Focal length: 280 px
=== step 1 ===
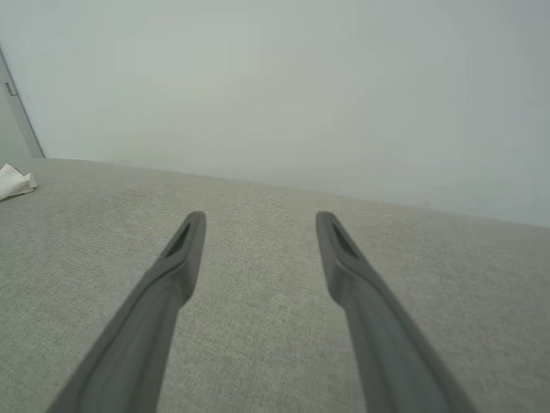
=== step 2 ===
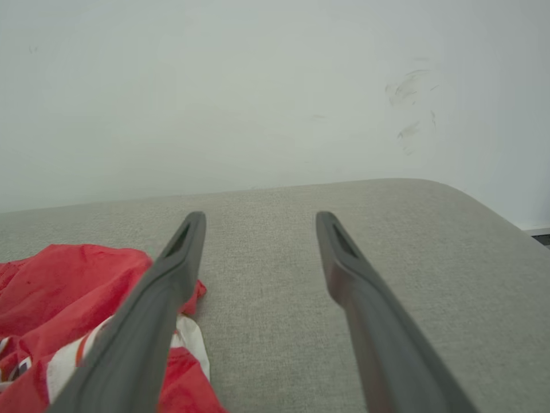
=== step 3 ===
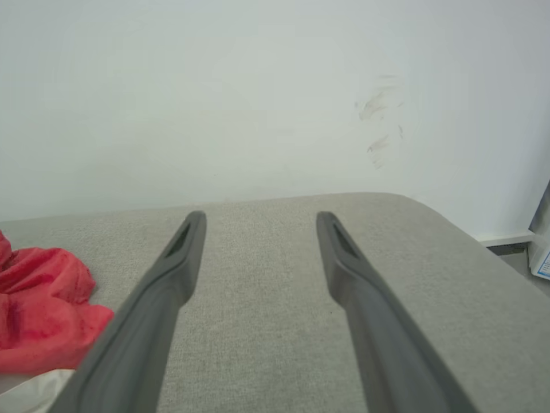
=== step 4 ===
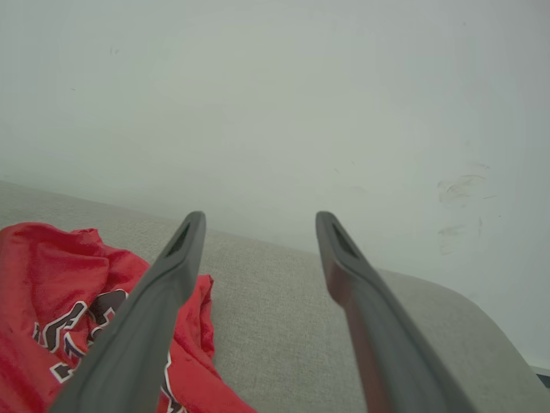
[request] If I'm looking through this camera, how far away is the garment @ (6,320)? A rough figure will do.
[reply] ~18 cm.
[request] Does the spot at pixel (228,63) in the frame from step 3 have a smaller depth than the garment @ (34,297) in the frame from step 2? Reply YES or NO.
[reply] NO.
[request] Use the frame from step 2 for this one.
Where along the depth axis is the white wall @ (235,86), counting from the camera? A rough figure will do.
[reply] ~56 cm.
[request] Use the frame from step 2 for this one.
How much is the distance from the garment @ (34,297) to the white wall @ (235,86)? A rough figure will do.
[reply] ~48 cm.
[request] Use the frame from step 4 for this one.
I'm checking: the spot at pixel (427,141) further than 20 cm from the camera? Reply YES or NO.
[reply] YES.
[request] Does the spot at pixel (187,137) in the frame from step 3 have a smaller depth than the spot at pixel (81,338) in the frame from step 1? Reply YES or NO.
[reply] NO.
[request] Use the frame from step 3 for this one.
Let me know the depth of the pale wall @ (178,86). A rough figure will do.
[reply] ~53 cm.
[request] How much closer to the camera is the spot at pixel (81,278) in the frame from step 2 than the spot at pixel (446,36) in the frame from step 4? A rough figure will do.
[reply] 24 cm.
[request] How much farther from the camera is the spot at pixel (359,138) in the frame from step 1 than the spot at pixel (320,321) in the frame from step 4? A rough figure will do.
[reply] 18 cm.
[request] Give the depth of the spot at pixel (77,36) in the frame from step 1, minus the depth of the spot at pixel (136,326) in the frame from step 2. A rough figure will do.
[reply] 53 cm.
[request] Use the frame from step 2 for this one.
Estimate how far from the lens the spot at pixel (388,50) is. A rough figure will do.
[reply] ~55 cm.
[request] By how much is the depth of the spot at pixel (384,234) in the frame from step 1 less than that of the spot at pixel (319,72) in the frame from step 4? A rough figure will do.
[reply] 25 cm.
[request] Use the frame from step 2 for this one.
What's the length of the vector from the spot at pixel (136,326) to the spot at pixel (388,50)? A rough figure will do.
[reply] ~64 cm.
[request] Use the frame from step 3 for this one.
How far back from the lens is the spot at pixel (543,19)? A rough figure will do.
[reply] ~57 cm.
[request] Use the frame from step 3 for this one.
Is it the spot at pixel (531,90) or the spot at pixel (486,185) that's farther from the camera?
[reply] The spot at pixel (486,185).
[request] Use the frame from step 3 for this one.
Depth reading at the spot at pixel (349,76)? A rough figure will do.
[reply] ~57 cm.
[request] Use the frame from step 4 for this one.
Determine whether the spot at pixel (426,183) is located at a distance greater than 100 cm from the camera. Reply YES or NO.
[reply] NO.
